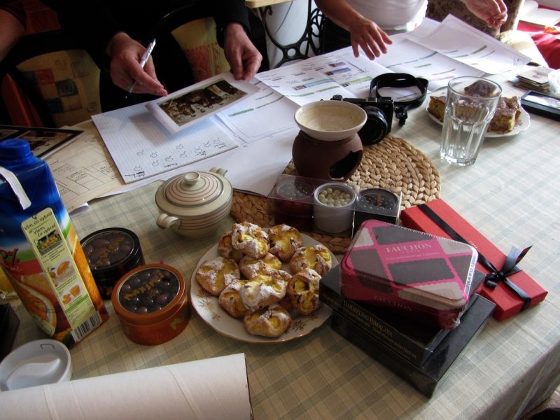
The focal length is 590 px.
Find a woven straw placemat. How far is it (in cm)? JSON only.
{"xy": [369, 172], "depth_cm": 107.9}
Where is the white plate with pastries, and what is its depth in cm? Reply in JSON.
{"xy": [236, 325], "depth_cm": 77.6}
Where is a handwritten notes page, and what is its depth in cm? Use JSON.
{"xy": [157, 143], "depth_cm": 118.3}
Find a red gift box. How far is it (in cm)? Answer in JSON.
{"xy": [462, 228], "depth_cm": 89.5}
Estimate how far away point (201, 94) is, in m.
1.28
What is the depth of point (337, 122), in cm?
101.4
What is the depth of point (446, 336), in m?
0.71
